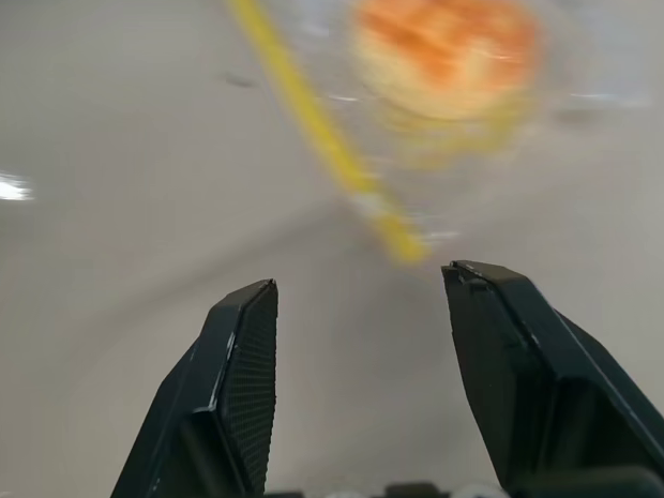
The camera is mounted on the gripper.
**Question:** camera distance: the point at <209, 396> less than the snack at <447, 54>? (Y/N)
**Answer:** Y.

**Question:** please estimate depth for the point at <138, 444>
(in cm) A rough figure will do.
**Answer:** 6 centimetres.

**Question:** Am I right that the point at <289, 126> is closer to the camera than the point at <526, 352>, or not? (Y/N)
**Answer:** N.

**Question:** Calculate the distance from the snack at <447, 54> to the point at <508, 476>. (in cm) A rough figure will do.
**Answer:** 19 centimetres.

